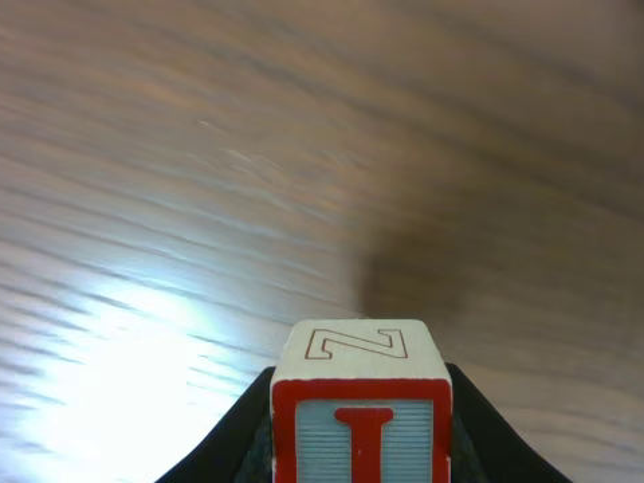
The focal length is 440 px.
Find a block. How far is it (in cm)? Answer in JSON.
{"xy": [362, 395], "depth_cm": 7.0}
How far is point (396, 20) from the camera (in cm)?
11.4
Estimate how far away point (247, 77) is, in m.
0.12
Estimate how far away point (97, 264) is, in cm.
12.5
